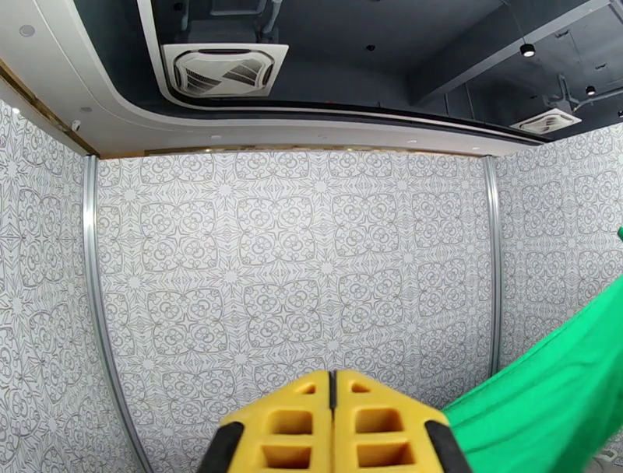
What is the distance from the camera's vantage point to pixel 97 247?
0.623 metres

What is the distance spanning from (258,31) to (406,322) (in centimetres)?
203.6

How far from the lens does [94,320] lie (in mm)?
595

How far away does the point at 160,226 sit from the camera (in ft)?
2.248

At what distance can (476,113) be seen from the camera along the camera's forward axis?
308.2 cm

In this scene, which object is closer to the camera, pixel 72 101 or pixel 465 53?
pixel 72 101

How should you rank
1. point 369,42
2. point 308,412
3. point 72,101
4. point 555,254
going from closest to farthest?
1. point 308,412
2. point 555,254
3. point 72,101
4. point 369,42

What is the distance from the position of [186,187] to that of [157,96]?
1.862 m

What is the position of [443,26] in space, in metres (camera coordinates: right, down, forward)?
(1.013, -1.700, 2.133)

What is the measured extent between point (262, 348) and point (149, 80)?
2.241m

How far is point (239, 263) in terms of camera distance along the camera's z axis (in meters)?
0.745

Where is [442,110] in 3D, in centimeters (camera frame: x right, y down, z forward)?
(130.0, -130.0, 313.6)

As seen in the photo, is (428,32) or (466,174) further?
(428,32)

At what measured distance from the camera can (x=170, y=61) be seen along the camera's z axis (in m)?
1.739

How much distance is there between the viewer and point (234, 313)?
0.734 m

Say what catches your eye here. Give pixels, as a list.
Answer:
- green T-shirt (546, 404)

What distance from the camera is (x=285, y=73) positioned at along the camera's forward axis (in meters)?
2.762

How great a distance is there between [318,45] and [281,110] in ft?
2.403
